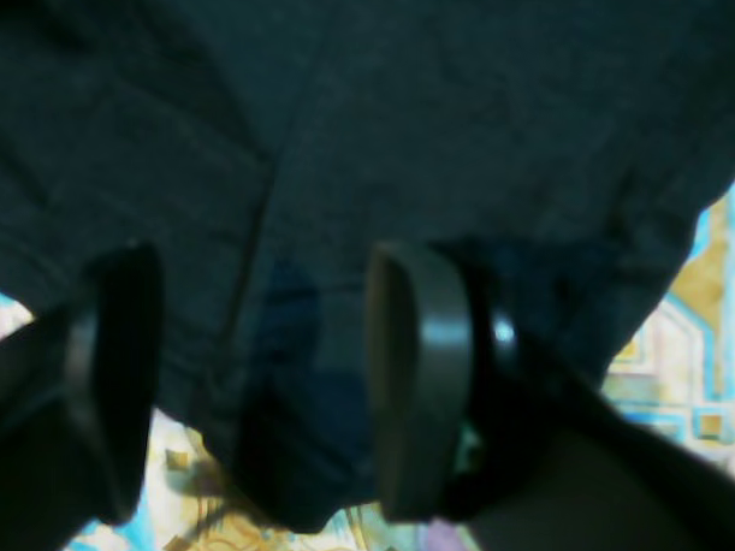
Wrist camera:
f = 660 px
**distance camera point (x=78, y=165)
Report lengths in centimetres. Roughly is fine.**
Around 19 cm.

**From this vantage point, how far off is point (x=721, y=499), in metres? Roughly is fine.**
About 0.06 m from the camera.

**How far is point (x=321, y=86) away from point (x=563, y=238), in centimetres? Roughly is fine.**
Around 8 cm.

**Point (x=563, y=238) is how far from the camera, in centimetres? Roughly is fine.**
I'd say 18 cm.

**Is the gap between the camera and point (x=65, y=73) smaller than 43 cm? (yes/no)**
yes

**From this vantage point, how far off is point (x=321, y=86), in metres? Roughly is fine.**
Roughly 0.18 m from the viewpoint.

